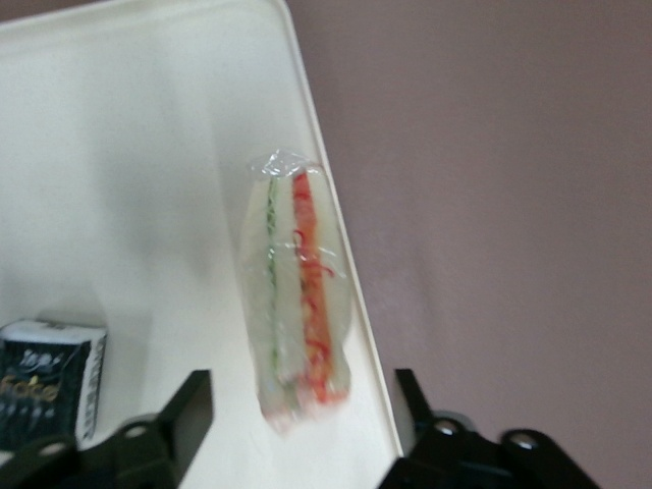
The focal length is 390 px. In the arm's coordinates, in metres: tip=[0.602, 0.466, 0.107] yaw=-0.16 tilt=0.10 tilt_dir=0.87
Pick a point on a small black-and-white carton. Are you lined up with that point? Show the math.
Small black-and-white carton: pixel (51, 382)
Spot straight below the gripper: (306, 357)
Offset right in the picture: about -0.149 m
Offset up in the picture: about -0.026 m
Picture right, in the arm's axes = (cos(yaw), sin(yaw)) = (cos(-0.16), sin(-0.16)) = (0.987, -0.159)
Picture up, in the arm's axes = (-sin(yaw), cos(yaw)) = (0.159, 0.987)
Move = offset right * picture right + offset up * picture up = -0.149 * (0.987, -0.159) + (-0.026) * (0.159, 0.987) = (-0.151, -0.002) m
New position = tip + move = (0.602, 0.466) + (-0.151, -0.002) = (0.451, 0.464) m
Distance to move = sqrt((-0.151)^2 + (-0.002)^2) = 0.151 m
Lined up (within 0.02 m)? 0.151 >= 0.02, so no
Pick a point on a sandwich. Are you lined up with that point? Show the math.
Sandwich: pixel (295, 295)
Spot straight below the gripper: (306, 357)
Offset right in the picture: about -0.004 m
Offset up in the picture: about 0.028 m
Picture right, in the arm's axes = (cos(yaw), sin(yaw)) = (cos(-0.16), sin(-0.16)) = (0.987, -0.159)
Picture up, in the arm's axes = (-sin(yaw), cos(yaw)) = (0.159, 0.987)
Move = offset right * picture right + offset up * picture up = -0.004 * (0.987, -0.159) + 0.028 * (0.159, 0.987) = (0.001, 0.028) m
New position = tip + move = (0.602, 0.466) + (0.001, 0.028) = (0.603, 0.494) m
Distance to move = sqrt(0.001^2 + 0.028^2) = 0.028 m
Lined up (within 0.02 m)? 0.028 >= 0.02, so no
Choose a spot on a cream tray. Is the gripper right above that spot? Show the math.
Cream tray: pixel (133, 153)
Spot straight below the gripper: (306, 357)
Offset right in the picture: about -0.109 m
Offset up in the picture: about 0.110 m
Picture right, in the arm's axes = (cos(yaw), sin(yaw)) = (cos(-0.16), sin(-0.16)) = (0.987, -0.159)
Picture up, in the arm's axes = (-sin(yaw), cos(yaw)) = (0.159, 0.987)
Move = offset right * picture right + offset up * picture up = -0.109 * (0.987, -0.159) + 0.110 * (0.159, 0.987) = (-0.090, 0.126) m
New position = tip + move = (0.602, 0.466) + (-0.090, 0.126) = (0.512, 0.592) m
Distance to move = sqrt((-0.090)^2 + 0.126^2) = 0.155 m
Lined up (within 0.02 m)? 0.155 >= 0.02, so no
